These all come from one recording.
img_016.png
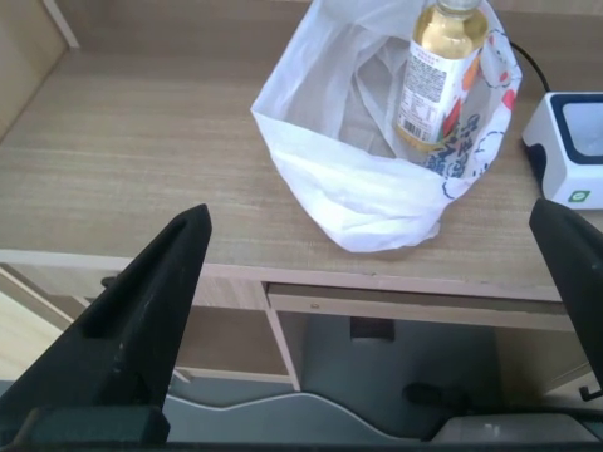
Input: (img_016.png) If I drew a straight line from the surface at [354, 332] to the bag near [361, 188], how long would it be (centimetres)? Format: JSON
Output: {"value_cm": 77.1}
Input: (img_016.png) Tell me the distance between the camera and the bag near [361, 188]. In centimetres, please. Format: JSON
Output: {"value_cm": 36.2}
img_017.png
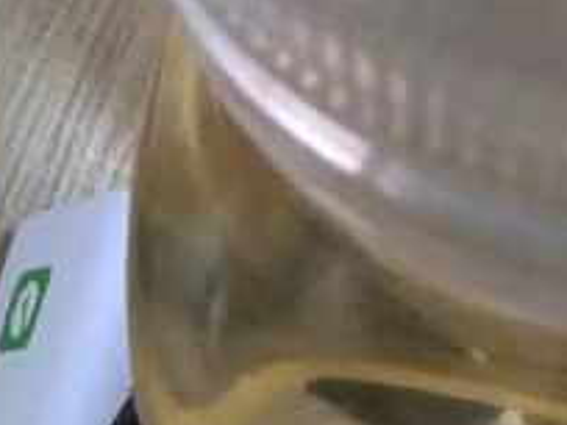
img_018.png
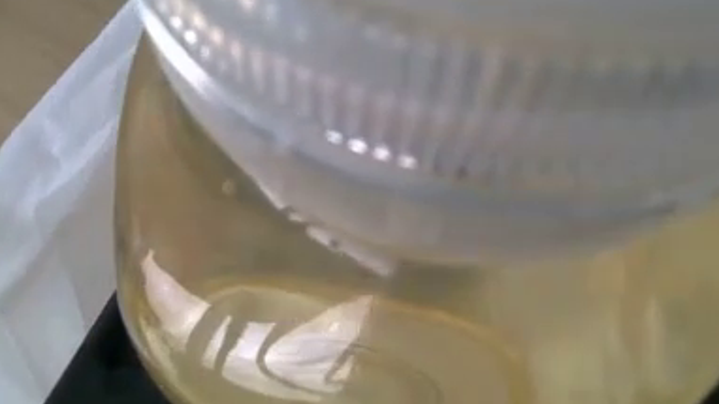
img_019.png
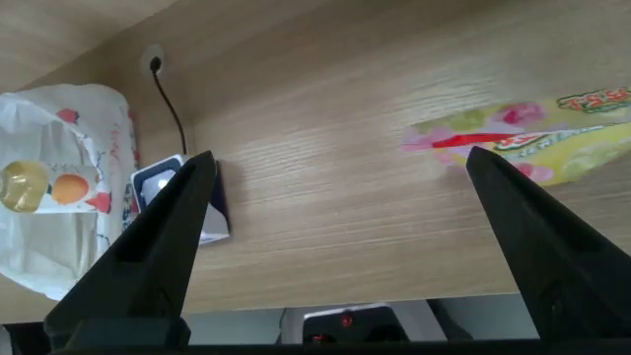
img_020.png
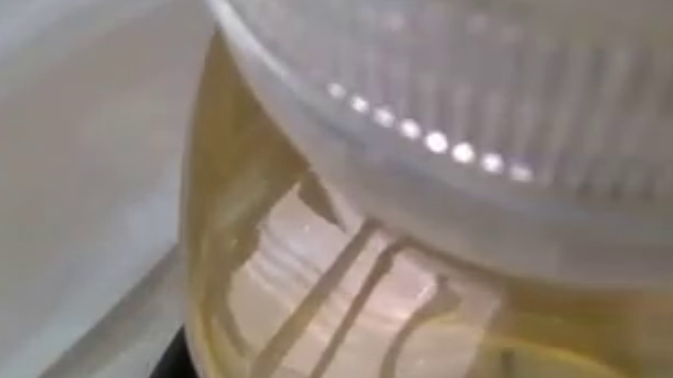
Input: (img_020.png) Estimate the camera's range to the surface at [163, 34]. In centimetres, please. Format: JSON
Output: {"value_cm": 22.1}
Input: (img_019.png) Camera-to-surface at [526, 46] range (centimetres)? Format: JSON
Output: {"value_cm": 32.1}
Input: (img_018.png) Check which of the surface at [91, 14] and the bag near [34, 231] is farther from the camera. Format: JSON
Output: {"value": "surface at [91, 14]"}
